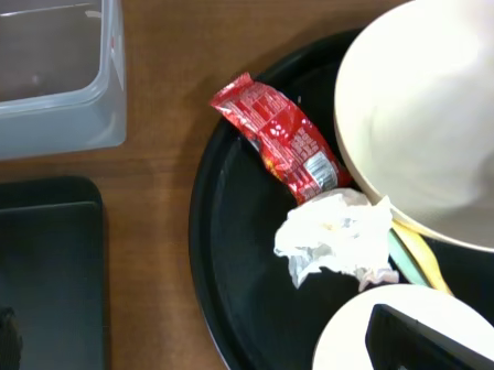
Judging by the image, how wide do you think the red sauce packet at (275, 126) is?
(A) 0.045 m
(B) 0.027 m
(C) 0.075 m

(A)

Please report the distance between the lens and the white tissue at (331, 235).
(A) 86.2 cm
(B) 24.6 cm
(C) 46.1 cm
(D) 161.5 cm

(B)

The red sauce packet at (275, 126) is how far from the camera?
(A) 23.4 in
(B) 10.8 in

(B)

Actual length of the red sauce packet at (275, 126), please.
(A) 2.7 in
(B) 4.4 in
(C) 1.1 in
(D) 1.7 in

(B)

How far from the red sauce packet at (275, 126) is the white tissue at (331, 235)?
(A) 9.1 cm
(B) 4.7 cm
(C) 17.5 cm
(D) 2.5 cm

(A)

